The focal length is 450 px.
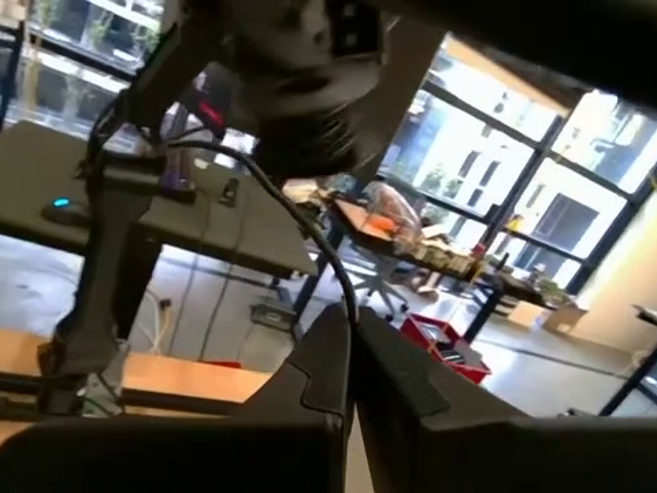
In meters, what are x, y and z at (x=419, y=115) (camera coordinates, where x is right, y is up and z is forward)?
(0.764, 1.103, 3.770)

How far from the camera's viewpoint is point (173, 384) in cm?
79.6

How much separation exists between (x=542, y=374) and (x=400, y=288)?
4.551 feet

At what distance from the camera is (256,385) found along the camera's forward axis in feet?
2.956

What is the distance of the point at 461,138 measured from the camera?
13.021ft

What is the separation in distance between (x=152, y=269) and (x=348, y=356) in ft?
3.033

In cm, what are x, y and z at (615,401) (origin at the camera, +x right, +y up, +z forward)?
(207.0, -112.4, 326.4)

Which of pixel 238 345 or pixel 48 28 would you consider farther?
pixel 48 28

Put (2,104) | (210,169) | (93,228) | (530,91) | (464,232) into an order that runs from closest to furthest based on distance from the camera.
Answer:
(93,228), (210,169), (2,104), (530,91), (464,232)

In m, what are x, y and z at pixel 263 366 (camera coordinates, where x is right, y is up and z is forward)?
(-0.342, -0.626, 2.295)

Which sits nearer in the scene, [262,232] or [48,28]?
[262,232]

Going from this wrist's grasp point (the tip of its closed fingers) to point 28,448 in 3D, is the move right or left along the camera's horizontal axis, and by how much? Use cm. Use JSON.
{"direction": "left", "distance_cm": 2.9}

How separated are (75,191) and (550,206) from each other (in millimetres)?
4580

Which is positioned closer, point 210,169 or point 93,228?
point 93,228

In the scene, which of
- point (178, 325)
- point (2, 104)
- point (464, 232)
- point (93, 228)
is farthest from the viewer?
point (464, 232)

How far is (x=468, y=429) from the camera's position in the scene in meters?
0.046

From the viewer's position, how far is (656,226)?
465.5 cm

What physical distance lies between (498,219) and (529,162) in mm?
598

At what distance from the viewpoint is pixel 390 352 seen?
0.257ft

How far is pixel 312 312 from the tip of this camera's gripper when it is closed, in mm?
3025

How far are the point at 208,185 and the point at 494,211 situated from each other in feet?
12.340

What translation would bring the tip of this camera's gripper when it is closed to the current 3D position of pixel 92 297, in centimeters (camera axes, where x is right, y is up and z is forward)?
(-31.9, -4.9, 46.0)

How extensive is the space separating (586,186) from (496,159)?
116.2 cm

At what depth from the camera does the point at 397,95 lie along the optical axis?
11.267 ft

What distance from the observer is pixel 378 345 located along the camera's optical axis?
82 mm

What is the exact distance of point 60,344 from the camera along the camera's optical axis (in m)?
0.576

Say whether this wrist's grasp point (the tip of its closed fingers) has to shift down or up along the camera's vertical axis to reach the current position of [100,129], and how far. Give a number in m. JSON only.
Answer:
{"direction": "up", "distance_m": 0.156}
